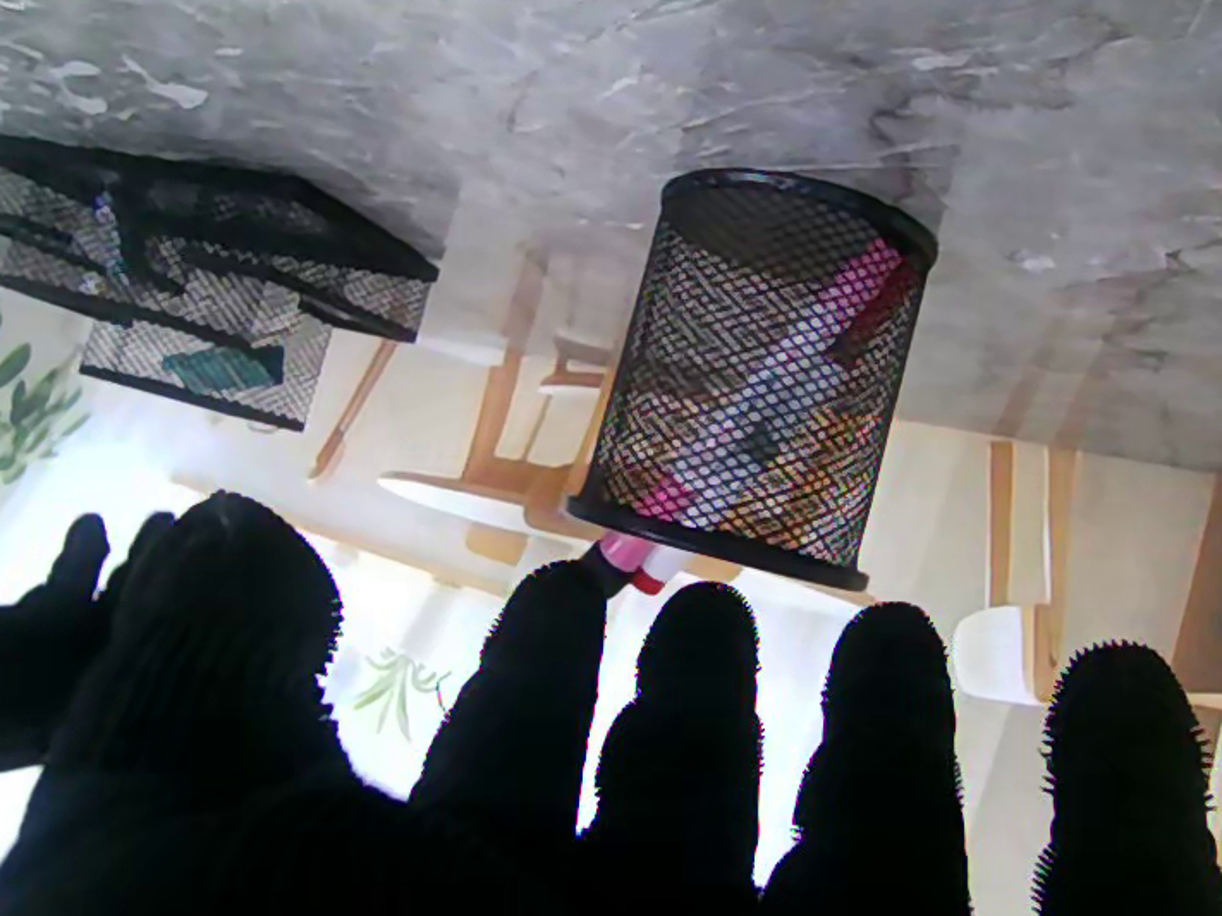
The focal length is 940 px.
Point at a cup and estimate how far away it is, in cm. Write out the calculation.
Pixel: (758, 373)
Edge pixels: (628, 334), (894, 401)
Size in the image = √((894 − 628)² + (401 − 334)²) = 274 px
Actual size ≈ 7.8 cm
Distance = focal length × actual size ÷ size in the image = 940 × 7.8 ÷ 274 = 26.8 cm
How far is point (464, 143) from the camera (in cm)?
28.1
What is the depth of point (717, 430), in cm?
25.3
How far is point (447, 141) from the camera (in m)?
0.281
